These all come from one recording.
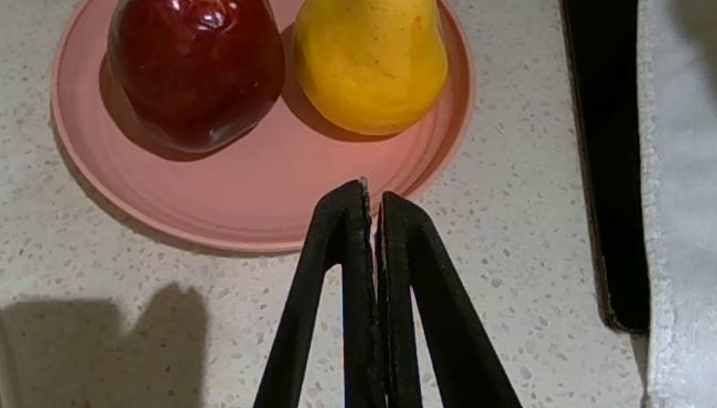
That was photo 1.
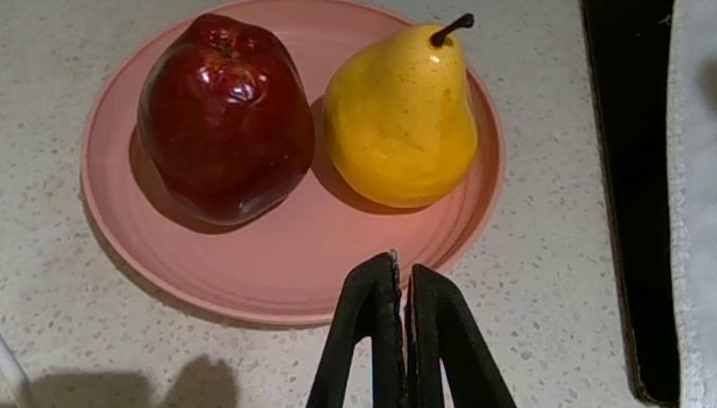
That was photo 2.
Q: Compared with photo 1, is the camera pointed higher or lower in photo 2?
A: Higher
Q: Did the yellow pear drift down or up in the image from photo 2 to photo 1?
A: Up
